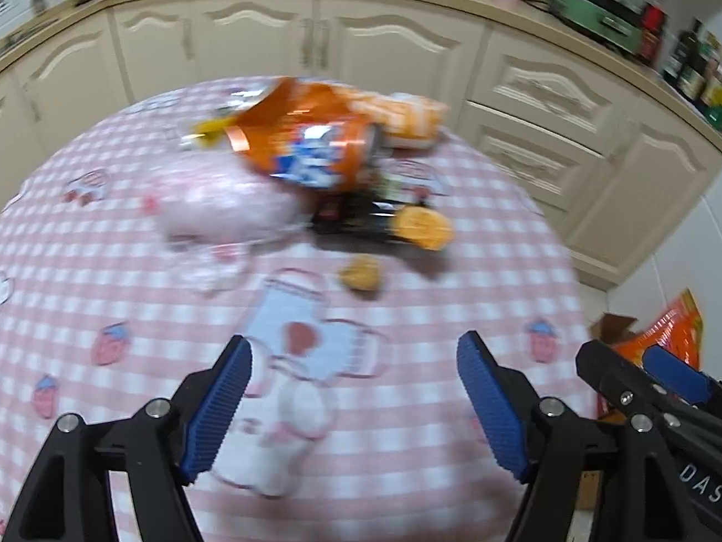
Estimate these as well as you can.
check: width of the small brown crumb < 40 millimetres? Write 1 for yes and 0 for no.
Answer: 1
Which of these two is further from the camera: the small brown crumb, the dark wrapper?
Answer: The dark wrapper.
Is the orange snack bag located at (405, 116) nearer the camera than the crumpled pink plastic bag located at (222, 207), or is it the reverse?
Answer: The crumpled pink plastic bag.
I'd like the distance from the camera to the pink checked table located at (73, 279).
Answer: About 190 millimetres.
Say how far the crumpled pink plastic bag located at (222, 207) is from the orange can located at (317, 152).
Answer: About 68 millimetres.
